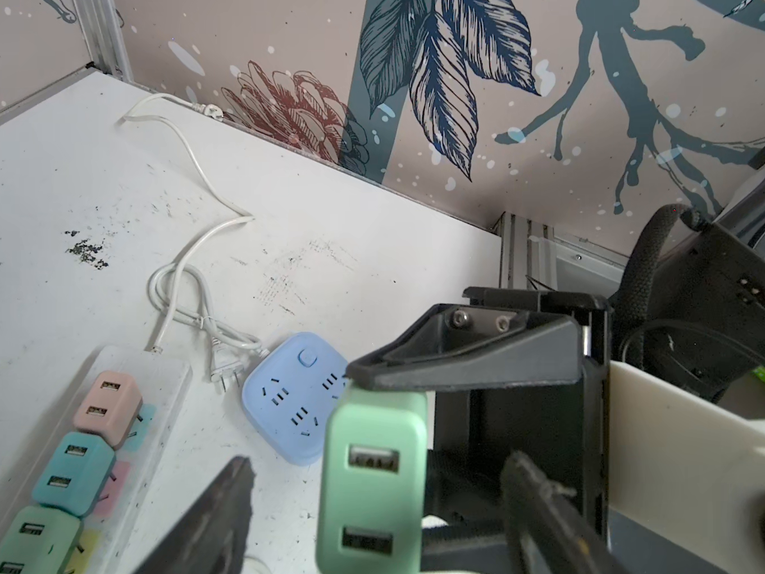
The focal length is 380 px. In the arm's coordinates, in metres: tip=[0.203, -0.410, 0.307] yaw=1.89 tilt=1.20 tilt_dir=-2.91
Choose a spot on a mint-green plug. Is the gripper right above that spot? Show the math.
Mint-green plug: pixel (374, 486)
Spot straight below the gripper: (373, 473)
Error right in the picture ≈ -0.001 m
Error up in the picture ≈ -0.004 m
Picture right, in the arm's axes = (cos(yaw), sin(yaw)) = (cos(1.89), sin(1.89)) = (-0.314, 0.949)
Picture up, in the arm's axes = (-sin(yaw), cos(yaw)) = (-0.949, -0.314)
Move = error right × picture right + error up × picture up = -0.001 × (-0.314, 0.949) + (-0.004) × (-0.949, -0.314) = (0.004, 0.000) m
Target = tip + move = (0.203, -0.410) + (0.004, 0.000) = (0.207, -0.410) m
Distance to move = √(0.004² + 0.000²) = 0.004 m
Lined up (within 0.02 m)? 0.004 < 0.02, so yes
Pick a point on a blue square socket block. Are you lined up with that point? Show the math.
Blue square socket block: pixel (290, 398)
Spot straight below the gripper: (373, 473)
Error right in the picture ≈ -0.023 m
Error up in the picture ≈ 0.119 m
Picture right, in the arm's axes = (cos(yaw), sin(yaw)) = (cos(1.89), sin(1.89)) = (-0.314, 0.949)
Picture up, in the arm's axes = (-sin(yaw), cos(yaw)) = (-0.949, -0.314)
Move = error right × picture right + error up × picture up = -0.023 × (-0.314, 0.949) + 0.119 × (-0.949, -0.314) = (-0.106, -0.059) m
Target = tip + move = (0.203, -0.410) + (-0.106, -0.059) = (0.097, -0.469) m
Distance to move = √((-0.106)² + (-0.059)²) = 0.121 m
Lined up (within 0.02 m)? 0.121 ≥ 0.02, so no
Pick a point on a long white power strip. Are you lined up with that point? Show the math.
Long white power strip: pixel (166, 392)
Spot straight below the gripper: (373, 473)
Error right in the picture ≈ -0.129 m
Error up in the picture ≈ 0.114 m
Picture right, in the arm's axes = (cos(yaw), sin(yaw)) = (cos(1.89), sin(1.89)) = (-0.314, 0.949)
Picture up, in the arm's axes = (-sin(yaw), cos(yaw)) = (-0.949, -0.314)
Move = error right × picture right + error up × picture up = -0.129 × (-0.314, 0.949) + 0.114 × (-0.949, -0.314) = (-0.068, -0.158) m
Target = tip + move = (0.203, -0.410) + (-0.068, -0.158) = (0.135, -0.568) m
Distance to move = √((-0.068)² + (-0.158)²) = 0.172 m
Lined up (within 0.02 m)? 0.172 ≥ 0.02, so no
